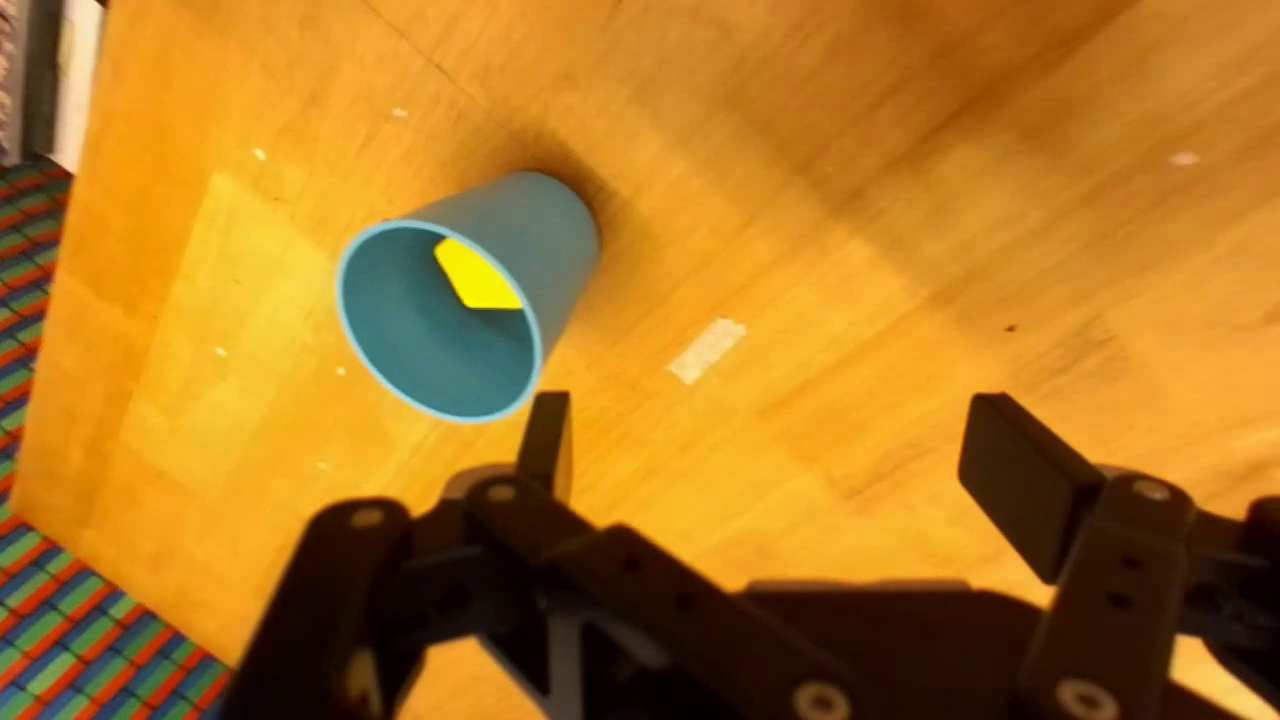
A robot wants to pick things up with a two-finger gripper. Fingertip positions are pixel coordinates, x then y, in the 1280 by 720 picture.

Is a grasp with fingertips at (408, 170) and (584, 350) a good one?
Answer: Yes

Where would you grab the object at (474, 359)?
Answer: [[440, 165], [599, 330]]

